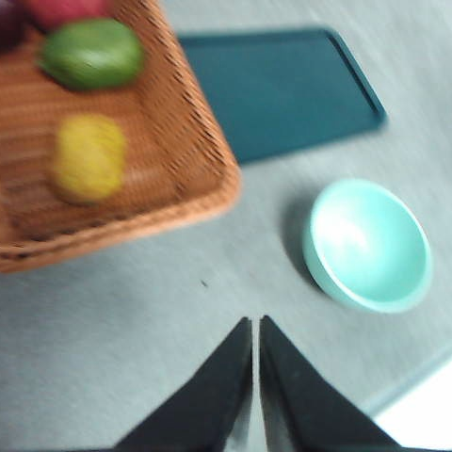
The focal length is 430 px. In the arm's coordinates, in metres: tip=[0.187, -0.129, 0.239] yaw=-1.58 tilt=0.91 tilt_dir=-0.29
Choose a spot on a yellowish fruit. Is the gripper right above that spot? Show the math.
Yellowish fruit: at (88, 156)
Where the gripper would land: (155, 411)
Error right in the picture ≈ -0.073 m
Error up in the picture ≈ 0.157 m
Picture right, in the arm's axes = (cos(yaw), sin(yaw)) = (cos(-1.58), sin(-1.58)) = (-0.009, -1.000)
Picture up, in the arm's axes = (-sin(yaw), cos(yaw)) = (1.000, -0.009)
Move = error right × picture right + error up × picture up = -0.073 × (-0.009, -1.000) + 0.157 × (1.000, -0.009) = (0.158, 0.072) m
Goal = tip + move = (0.187, -0.129) + (0.158, 0.072) = (0.345, -0.057) m
Length of the move = √(0.158² + 0.072²) = 0.174 m
Lined up (within 0.02 m)? 0.174 ≥ 0.02, so no
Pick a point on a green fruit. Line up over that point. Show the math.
Green fruit: at (92, 53)
Where the gripper would land: (155, 411)
Error right in the picture ≈ -0.086 m
Error up in the picture ≈ 0.250 m
Picture right, in the arm's axes = (cos(yaw), sin(yaw)) = (cos(-1.58), sin(-1.58)) = (-0.009, -1.000)
Picture up, in the arm's axes = (-sin(yaw), cos(yaw)) = (1.000, -0.009)
Move = error right × picture right + error up × picture up = -0.086 × (-0.009, -1.000) + 0.250 × (1.000, -0.009) = (0.251, 0.084) m
Goal = tip + move = (0.187, -0.129) + (0.251, 0.084) = (0.438, -0.045) m
Length of the move = √(0.251² + 0.084²) = 0.265 m
Lined up before moving (within 0.02 m)? 0.265 ≥ 0.02, so no
